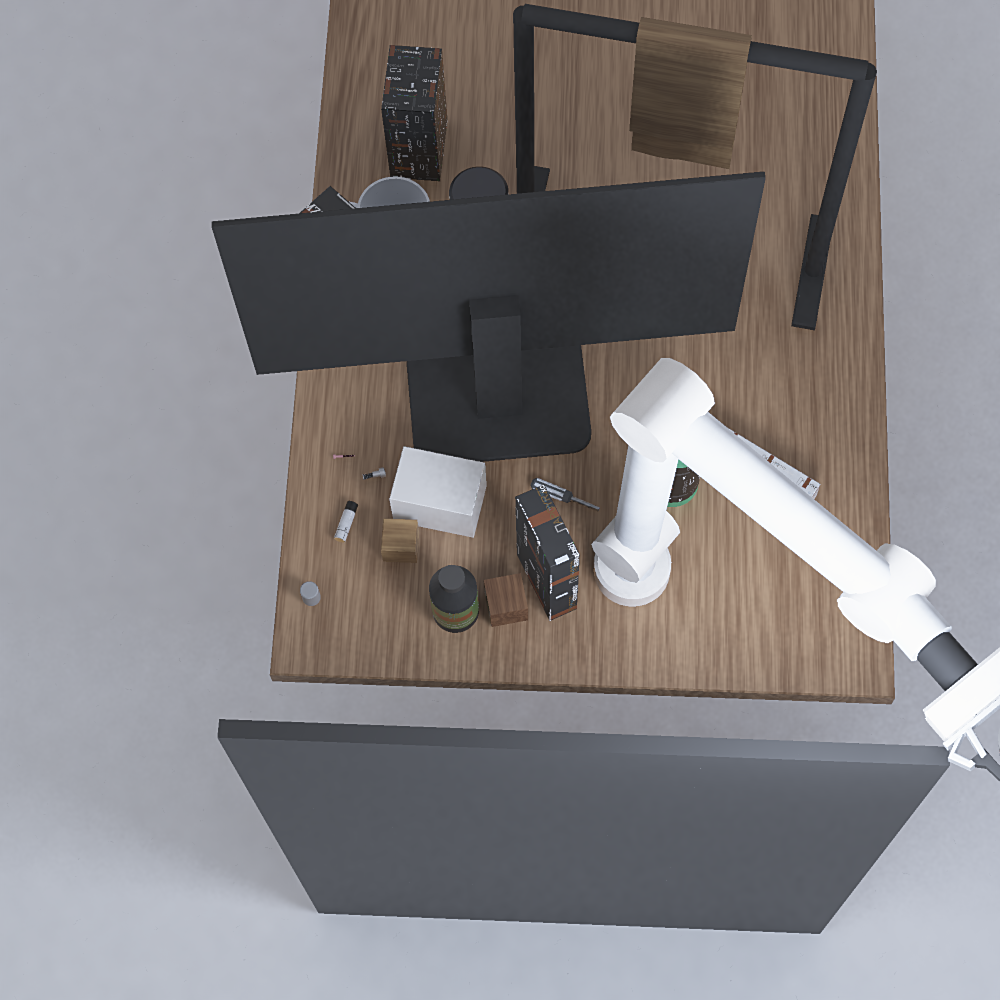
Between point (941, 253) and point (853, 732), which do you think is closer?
point (853, 732)

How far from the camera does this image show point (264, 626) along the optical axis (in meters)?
3.210

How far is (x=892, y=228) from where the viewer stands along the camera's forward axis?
345.5 cm

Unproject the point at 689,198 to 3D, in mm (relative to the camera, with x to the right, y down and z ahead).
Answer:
(196, -312, 2078)

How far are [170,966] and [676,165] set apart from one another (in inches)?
55.30

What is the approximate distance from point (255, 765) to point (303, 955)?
36.12 inches

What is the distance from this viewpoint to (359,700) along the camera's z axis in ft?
10.375

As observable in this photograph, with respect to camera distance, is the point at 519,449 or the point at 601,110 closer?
the point at 519,449

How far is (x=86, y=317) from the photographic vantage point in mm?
3420

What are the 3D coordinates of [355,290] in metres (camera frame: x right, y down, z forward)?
(-0.158, -0.229, 2.196)

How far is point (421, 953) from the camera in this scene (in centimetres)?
301.5

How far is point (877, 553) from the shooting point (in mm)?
2051

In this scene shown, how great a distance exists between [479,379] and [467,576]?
23.9cm

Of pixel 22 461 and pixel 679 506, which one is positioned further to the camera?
pixel 22 461

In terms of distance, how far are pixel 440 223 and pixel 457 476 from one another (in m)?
0.399

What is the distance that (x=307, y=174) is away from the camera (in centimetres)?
351.6

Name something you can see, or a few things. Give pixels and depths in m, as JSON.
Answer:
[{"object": "cube", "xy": [506, 600], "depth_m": 2.356}, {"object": "box", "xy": [415, 112], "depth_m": 2.468}]

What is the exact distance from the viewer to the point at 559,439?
2.468 m
